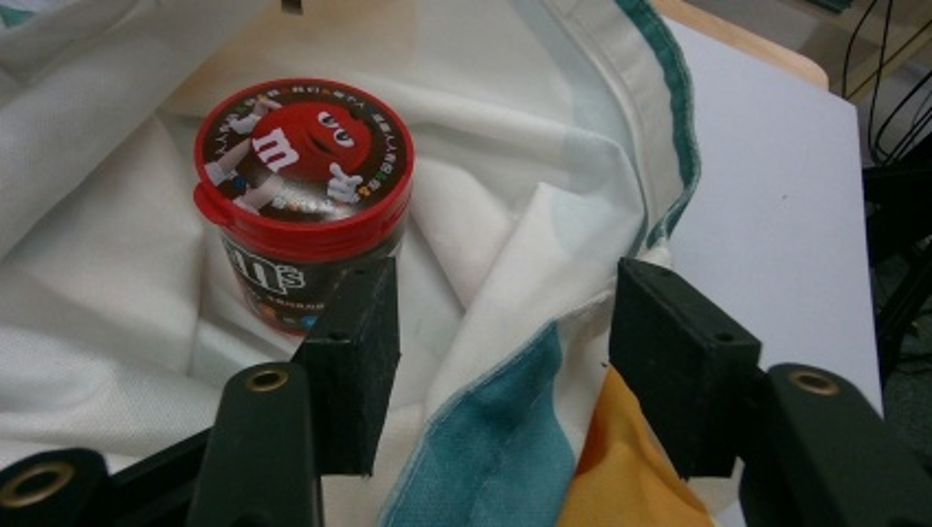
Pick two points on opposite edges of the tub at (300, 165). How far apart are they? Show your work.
Actual size ≈ 6.9 cm
Opposite edges: (227, 252), (379, 100)
Apparent size = √((379 − 227)² + (252 − 100)²) = 215 px
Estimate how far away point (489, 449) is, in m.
0.11
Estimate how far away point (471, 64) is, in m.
0.22
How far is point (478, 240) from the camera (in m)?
0.20
